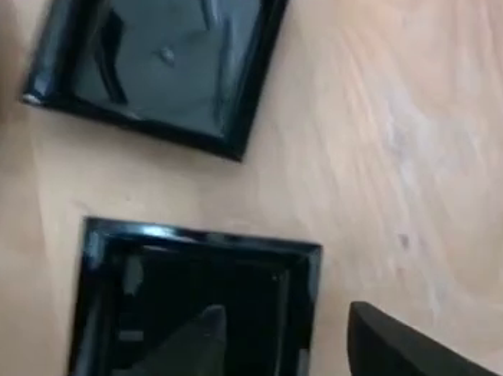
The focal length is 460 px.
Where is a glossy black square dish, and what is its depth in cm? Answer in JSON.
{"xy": [151, 62], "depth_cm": 13.1}
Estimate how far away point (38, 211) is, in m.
0.139
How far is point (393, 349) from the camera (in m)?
0.078
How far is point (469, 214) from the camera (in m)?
0.134
